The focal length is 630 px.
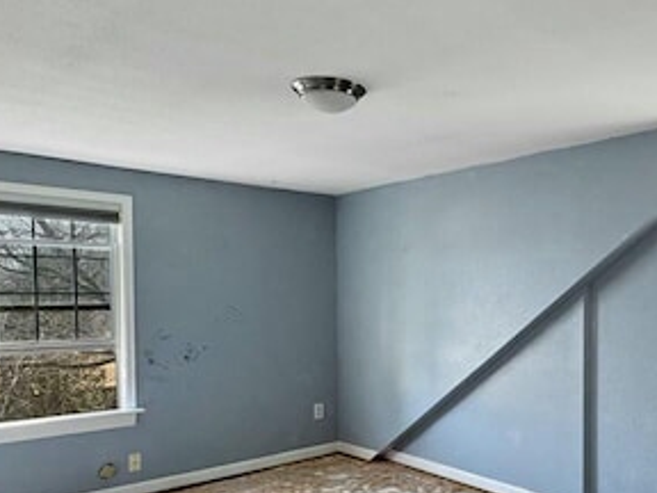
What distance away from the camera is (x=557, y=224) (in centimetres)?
334

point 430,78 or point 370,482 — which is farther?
point 370,482

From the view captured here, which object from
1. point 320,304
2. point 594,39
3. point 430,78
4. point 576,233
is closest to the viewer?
point 594,39

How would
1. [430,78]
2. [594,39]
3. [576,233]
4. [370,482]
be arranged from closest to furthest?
[594,39]
[430,78]
[576,233]
[370,482]

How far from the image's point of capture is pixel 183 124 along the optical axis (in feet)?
10.8

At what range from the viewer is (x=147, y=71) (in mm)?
2578

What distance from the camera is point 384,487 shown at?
159 inches

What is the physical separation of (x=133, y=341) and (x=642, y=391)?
10.3ft

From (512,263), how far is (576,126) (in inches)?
37.9

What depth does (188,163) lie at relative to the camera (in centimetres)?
419

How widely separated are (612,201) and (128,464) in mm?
3369

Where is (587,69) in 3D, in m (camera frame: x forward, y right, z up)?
(2.20, 0.94, 0.64)

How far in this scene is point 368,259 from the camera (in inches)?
192

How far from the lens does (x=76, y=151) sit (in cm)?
402

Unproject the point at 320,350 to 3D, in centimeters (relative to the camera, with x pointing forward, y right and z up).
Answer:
(509, -3, -84)

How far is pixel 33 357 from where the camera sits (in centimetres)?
409

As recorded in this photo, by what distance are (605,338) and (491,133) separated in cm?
127

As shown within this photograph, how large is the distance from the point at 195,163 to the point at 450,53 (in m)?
2.33

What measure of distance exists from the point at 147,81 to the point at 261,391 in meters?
2.69

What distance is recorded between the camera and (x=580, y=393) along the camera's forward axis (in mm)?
3239

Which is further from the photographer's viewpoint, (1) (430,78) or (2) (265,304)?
(2) (265,304)

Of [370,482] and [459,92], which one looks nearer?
[459,92]

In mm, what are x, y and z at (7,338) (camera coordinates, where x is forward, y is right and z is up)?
(4032, -1729, -556)
